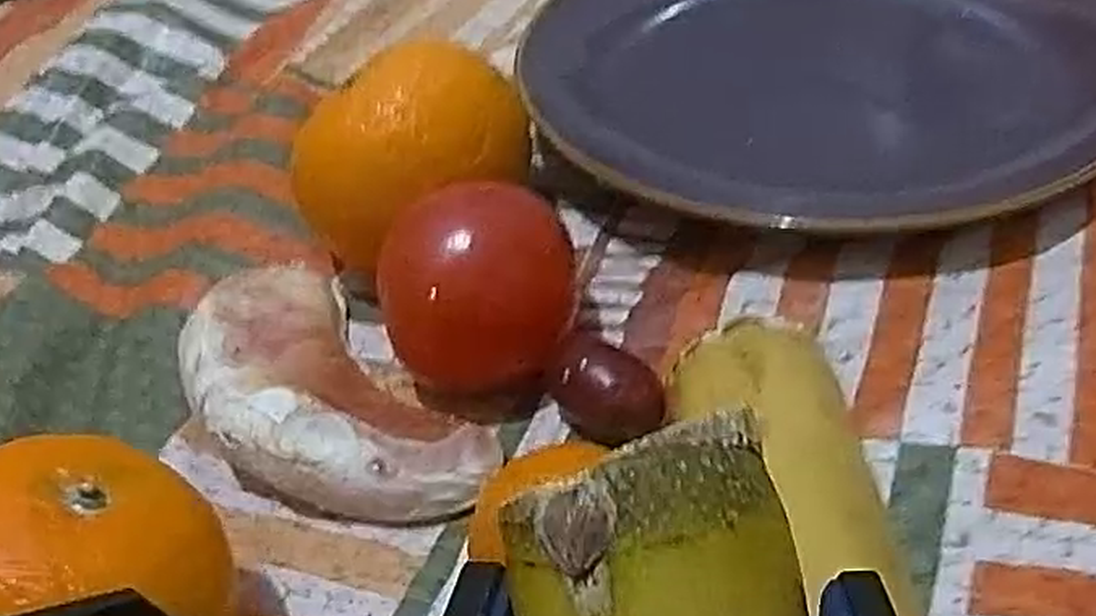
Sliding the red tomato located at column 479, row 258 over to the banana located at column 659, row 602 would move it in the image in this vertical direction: down.
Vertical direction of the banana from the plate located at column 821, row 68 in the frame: down
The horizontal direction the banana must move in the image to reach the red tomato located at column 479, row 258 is left.
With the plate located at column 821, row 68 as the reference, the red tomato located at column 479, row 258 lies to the left in the picture.
